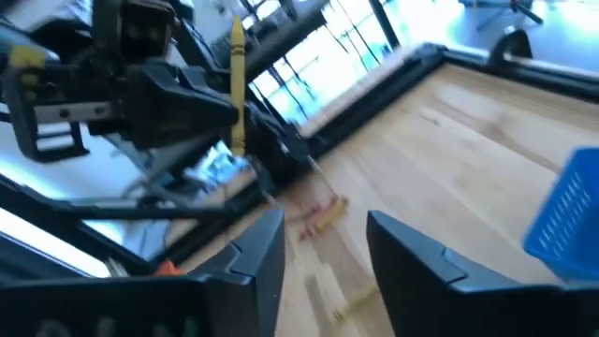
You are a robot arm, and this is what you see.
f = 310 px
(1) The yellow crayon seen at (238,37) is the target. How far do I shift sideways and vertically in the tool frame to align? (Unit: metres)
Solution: Move the gripper 0.056 m to the left and 0.067 m up.
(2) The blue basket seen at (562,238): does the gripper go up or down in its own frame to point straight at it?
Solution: To aim directly at the blue basket seen at (562,238), the end effector must shift, in its own frame, down.
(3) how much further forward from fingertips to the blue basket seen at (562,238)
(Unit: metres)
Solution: Roughly 0.122 m.
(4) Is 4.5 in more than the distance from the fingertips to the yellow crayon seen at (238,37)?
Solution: No.
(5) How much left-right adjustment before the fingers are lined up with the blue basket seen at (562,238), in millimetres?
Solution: 207 mm to the right, approximately.
